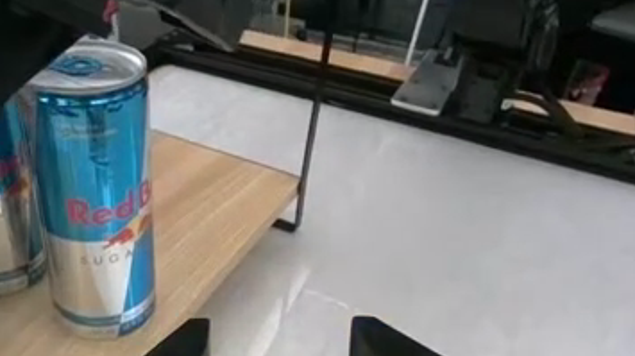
Q: which one closer to camera, the surface at (167, 169) or the surface at (473, 149)?
A: Of the surface at (167, 169) and the surface at (473, 149), the one in front from the camera's view is the surface at (167, 169).
Q: i need the depth for the surface at (9, 267)
In mm, please.
A: The distance from the camera to the surface at (9, 267) is 259 millimeters.
Q: What distance is the surface at (435, 127) from the camera at? In mm, please.
A: From where the picture was taken, the surface at (435, 127) is about 605 millimeters away.
Q: what is distance of the surface at (487, 115) to the camera
In mm, please.
A: The surface at (487, 115) lies at roughly 599 millimeters from the camera.
Q: I want to know how far the surface at (616, 4) is from the camera. In mm, please.
A: The photo places the surface at (616, 4) at a depth of 835 millimeters.
Q: i need the depth for the surface at (154, 142)
In mm, please.
A: The camera's distance to the surface at (154, 142) comes out to 431 millimeters.
Q: What is the Euclidean distance between the surface at (616, 4) and the surface at (487, 115)? In mm, please.
A: From the surface at (616, 4) to the surface at (487, 115) it is 357 millimeters.
Q: Let me check the distance from the surface at (473, 149) to the surface at (167, 169). In mm, please.
A: distance from the surface at (473, 149) to the surface at (167, 169) is roughly 311 millimeters
